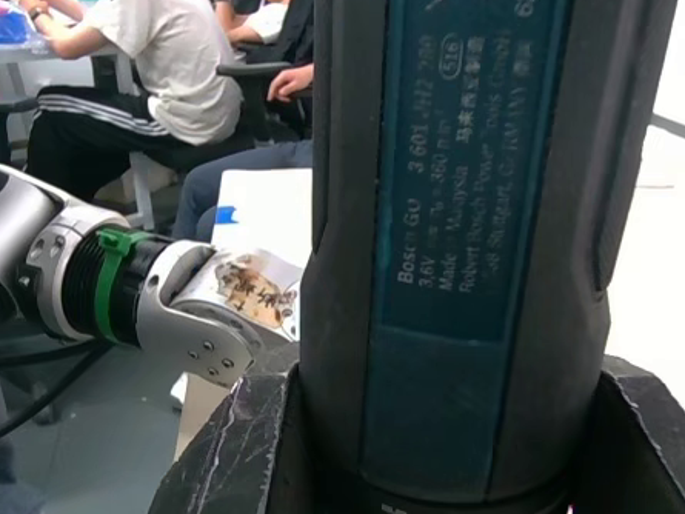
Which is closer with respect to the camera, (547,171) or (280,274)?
(547,171)

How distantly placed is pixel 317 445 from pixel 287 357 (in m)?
0.013

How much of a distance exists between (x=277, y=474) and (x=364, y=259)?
0.024 meters

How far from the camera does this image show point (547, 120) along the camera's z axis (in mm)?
55

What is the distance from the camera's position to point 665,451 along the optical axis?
2.30 inches

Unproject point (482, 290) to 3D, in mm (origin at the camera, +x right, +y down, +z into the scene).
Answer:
(14, 3, 59)

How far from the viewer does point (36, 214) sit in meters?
0.295

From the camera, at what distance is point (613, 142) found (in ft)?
0.186

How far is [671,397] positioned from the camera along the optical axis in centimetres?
6.7

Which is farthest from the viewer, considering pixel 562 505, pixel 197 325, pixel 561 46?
pixel 197 325

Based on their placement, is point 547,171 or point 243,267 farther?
point 243,267

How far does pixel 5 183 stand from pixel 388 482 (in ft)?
0.927

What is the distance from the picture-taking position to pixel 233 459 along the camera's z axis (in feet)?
0.204

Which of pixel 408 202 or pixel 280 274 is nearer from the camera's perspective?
pixel 408 202

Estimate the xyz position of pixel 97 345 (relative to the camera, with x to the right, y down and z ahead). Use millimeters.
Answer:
(-129, 47, 329)

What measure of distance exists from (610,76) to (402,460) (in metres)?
0.046

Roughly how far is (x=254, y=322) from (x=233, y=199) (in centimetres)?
36.3

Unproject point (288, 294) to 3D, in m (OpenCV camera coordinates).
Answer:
(-0.024, 0.018, 0.280)

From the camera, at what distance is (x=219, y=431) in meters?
0.066

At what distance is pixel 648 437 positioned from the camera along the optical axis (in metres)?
0.060

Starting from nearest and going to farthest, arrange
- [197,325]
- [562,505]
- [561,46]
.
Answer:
[561,46]
[562,505]
[197,325]

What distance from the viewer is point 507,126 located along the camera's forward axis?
0.184 ft
